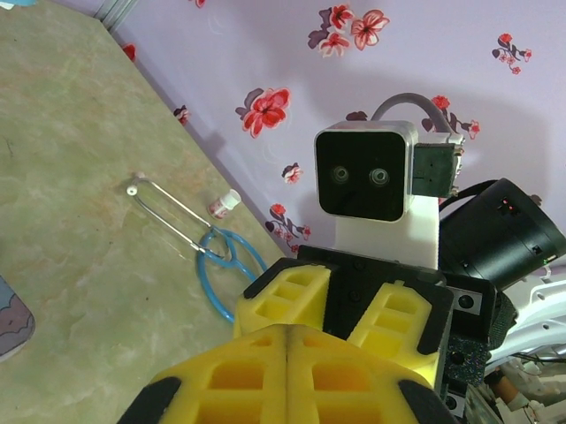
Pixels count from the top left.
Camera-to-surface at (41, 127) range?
around 39.3 cm

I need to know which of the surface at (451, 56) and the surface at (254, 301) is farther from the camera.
the surface at (451, 56)

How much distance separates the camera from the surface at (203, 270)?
around 45.1 cm

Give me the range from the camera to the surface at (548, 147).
around 59.8 cm

